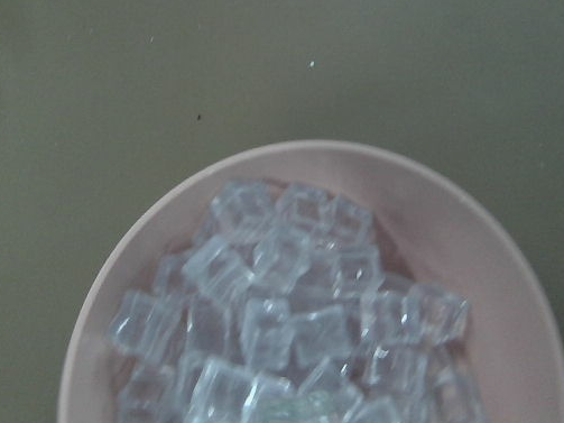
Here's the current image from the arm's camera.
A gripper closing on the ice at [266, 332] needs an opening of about 2.4 cm.
